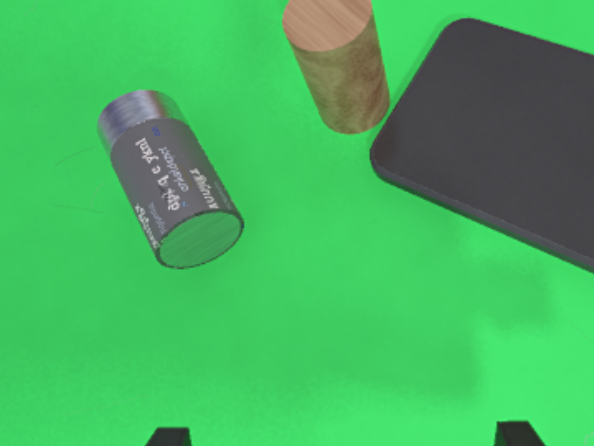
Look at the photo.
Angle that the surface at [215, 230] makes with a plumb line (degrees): 0
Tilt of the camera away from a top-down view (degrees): 29
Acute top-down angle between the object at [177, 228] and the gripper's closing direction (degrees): 60
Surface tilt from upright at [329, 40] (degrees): 89
